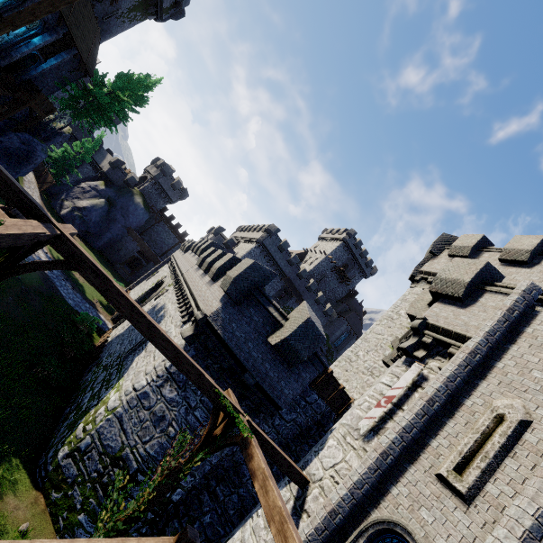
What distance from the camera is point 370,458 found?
7.71 meters

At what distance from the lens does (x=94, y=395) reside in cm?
1403

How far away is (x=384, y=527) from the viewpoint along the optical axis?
22.4 ft

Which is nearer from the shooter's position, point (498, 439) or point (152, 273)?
point (498, 439)

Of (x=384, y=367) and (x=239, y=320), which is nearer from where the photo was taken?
(x=239, y=320)

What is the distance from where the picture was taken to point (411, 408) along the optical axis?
8.12 m

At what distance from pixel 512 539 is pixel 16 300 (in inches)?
923

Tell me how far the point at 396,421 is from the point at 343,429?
207cm

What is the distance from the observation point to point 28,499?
10196 mm

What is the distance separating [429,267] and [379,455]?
1394 cm

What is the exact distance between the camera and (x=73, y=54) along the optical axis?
85.4ft

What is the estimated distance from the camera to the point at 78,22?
79.5ft

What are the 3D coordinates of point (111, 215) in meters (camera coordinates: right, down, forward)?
(-24.67, -8.56, 45.08)

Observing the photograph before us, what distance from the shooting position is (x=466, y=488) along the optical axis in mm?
6374

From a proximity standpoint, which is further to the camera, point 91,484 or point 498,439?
point 91,484

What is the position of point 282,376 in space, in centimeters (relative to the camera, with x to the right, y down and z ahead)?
(45, 425, 1157)

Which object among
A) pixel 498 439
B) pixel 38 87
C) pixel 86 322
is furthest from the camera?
pixel 38 87

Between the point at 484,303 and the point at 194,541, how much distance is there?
34.4 feet

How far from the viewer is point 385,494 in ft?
24.0

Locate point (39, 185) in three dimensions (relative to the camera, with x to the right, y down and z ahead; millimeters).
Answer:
(-29660, -10899, 37608)

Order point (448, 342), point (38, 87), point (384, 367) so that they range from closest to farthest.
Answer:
1. point (448, 342)
2. point (384, 367)
3. point (38, 87)

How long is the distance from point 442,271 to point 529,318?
123 inches

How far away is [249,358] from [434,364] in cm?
656
